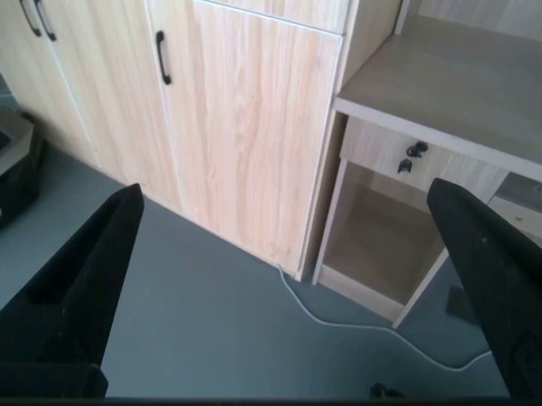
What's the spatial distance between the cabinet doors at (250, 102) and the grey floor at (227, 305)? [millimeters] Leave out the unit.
518
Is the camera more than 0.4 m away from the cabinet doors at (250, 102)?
yes
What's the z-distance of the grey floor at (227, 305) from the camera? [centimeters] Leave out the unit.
93.8
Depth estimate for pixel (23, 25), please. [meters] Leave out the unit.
0.860
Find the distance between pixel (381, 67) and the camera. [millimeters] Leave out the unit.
659
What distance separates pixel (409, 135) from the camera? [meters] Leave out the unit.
0.582
